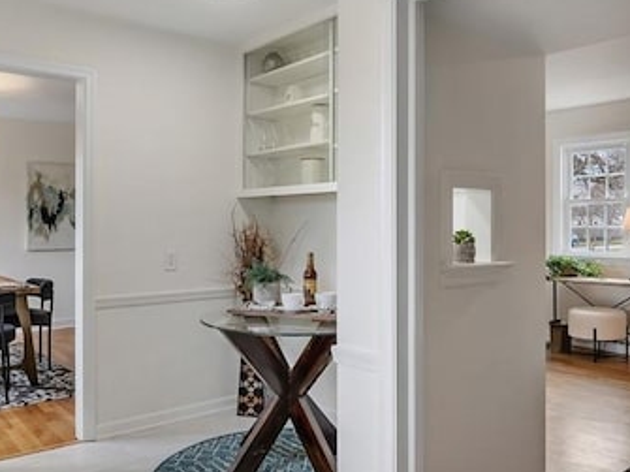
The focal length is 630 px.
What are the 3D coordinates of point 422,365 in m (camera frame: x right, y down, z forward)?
(0.35, 0.42, 2.04)

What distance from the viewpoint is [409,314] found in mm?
2013

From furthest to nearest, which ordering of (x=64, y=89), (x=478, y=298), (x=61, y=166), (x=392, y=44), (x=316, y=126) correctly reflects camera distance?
(x=61, y=166) > (x=64, y=89) > (x=316, y=126) > (x=478, y=298) > (x=392, y=44)

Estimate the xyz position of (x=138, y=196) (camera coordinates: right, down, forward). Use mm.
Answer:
(-1070, -240, 3777)

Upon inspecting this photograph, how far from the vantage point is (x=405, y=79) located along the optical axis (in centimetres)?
200

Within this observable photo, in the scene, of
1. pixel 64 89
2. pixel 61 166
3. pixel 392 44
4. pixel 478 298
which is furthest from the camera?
pixel 61 166

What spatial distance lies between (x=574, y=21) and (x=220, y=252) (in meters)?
2.57

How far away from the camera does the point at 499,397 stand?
102 inches

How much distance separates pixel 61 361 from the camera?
5.62m

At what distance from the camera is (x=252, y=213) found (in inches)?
169

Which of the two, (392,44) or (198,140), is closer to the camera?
(392,44)

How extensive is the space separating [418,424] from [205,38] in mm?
2923

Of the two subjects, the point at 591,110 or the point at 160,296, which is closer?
the point at 160,296

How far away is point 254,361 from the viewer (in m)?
2.90

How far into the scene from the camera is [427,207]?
2.26m

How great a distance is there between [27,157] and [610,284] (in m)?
6.30

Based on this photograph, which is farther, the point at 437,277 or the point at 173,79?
the point at 173,79

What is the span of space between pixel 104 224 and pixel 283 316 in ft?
4.21

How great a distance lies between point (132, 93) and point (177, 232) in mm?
893

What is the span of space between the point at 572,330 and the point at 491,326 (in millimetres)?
3801

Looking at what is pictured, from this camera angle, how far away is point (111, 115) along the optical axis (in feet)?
12.0

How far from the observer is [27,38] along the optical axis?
332 centimetres

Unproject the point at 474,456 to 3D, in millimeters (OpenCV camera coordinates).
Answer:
(626, 861, 2476)
